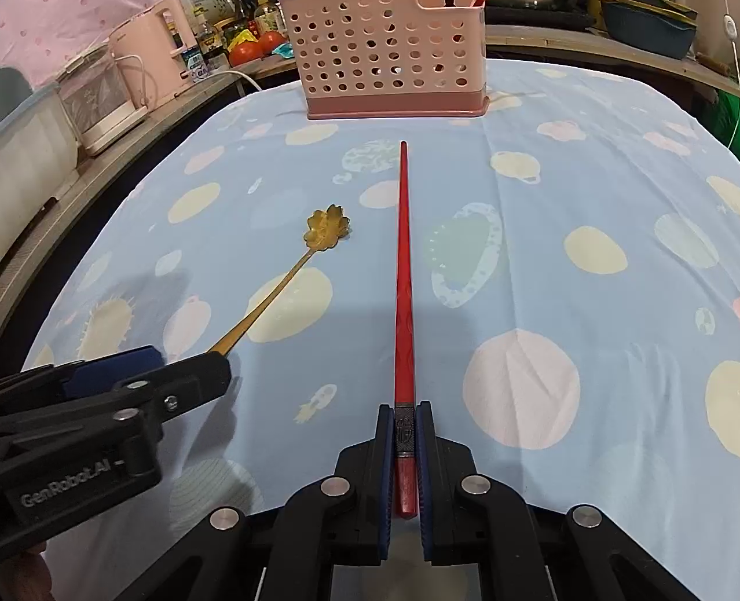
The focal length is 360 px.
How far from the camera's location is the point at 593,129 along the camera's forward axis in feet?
0.785

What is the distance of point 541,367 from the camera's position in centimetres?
12.4

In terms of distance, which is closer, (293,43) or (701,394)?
(701,394)

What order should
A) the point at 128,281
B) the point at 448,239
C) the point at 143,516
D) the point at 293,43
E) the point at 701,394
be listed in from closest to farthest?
the point at 701,394, the point at 143,516, the point at 448,239, the point at 128,281, the point at 293,43

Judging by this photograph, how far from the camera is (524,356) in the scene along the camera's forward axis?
0.422 feet

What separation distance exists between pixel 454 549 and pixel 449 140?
0.262 meters

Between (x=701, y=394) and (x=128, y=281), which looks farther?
(x=128, y=281)

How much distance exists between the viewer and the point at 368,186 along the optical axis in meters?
0.225

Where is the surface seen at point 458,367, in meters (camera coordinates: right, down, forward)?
(0.034, 0.026, 0.133)

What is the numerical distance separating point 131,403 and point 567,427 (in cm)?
14.2

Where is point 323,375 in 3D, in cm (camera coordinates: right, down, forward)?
(-1.9, 3.0, 14.4)

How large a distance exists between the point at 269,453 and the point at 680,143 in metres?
0.396

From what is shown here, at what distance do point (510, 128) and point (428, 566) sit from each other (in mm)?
294

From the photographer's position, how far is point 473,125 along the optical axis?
0.263 metres

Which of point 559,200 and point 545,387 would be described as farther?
point 559,200

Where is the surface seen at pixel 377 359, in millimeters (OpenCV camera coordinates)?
(3, 24, 143)

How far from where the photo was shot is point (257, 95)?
0.476m

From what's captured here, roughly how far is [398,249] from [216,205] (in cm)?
16.7

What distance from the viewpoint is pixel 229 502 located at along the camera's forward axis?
116mm

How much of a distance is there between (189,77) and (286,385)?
83.0 centimetres

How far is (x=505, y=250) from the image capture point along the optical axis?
16.5cm

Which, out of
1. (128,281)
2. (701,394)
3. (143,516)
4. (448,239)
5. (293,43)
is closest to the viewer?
(701,394)

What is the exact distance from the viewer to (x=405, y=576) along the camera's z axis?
0.089 m
